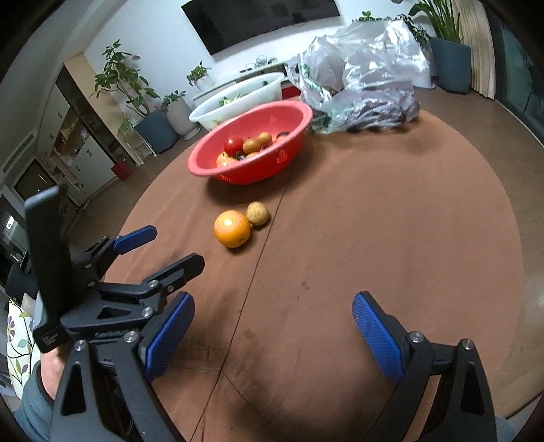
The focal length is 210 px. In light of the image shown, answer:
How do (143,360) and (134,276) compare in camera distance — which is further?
(134,276)

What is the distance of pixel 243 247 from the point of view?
0.221 m

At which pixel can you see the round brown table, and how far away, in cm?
(391,221), 17.3 cm

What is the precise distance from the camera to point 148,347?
0.063 metres

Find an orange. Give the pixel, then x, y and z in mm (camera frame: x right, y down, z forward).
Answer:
(232, 228), at (-39, -7, 200)

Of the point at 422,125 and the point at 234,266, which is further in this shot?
the point at 422,125

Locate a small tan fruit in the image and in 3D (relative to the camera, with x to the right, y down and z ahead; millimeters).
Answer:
(257, 213), at (-16, -23, 214)

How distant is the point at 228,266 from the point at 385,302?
153 millimetres

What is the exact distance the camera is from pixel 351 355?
0.407ft

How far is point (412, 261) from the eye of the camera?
144mm

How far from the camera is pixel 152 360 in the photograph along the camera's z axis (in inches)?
2.38

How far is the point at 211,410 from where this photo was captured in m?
0.127

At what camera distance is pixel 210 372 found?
150 mm

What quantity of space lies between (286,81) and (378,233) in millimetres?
2016

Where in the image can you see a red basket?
(299, 116)

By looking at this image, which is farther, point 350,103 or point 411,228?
point 350,103

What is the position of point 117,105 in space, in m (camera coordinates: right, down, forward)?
(-2.178, -1.829, 1.865)

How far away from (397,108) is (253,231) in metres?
0.266

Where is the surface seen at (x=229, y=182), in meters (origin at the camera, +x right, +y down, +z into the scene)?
(-0.057, -0.071, 0.264)

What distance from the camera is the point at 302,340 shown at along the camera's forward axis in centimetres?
14.4

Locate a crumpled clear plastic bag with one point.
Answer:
(367,68)

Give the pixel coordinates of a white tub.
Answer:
(204,114)

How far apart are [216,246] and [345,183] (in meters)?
0.166
